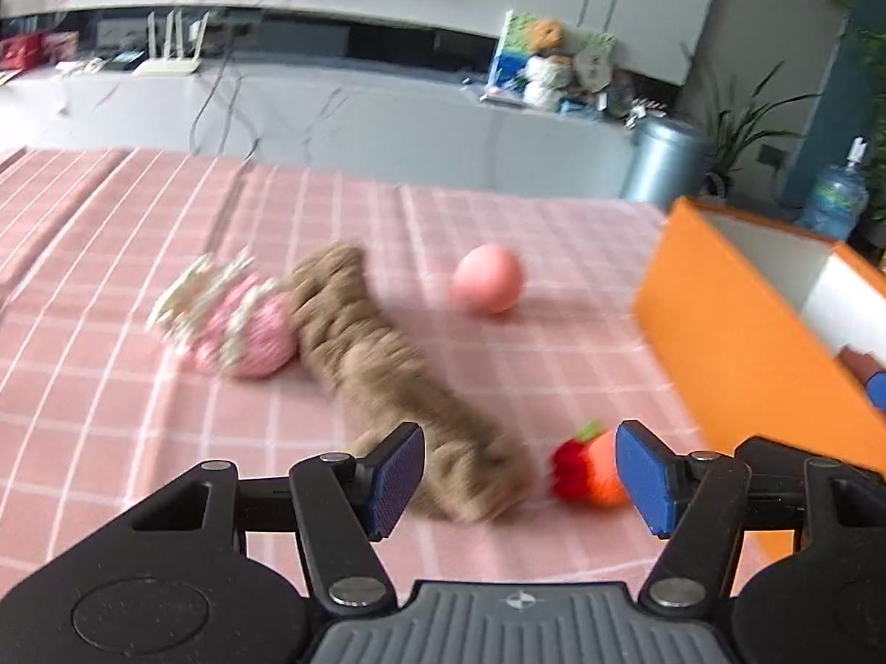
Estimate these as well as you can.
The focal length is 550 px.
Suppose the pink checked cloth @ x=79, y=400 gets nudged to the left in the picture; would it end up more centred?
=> No
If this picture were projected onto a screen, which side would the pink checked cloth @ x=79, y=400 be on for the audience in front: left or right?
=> Left
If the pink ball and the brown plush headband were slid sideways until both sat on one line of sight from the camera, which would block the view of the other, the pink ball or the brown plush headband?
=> The brown plush headband
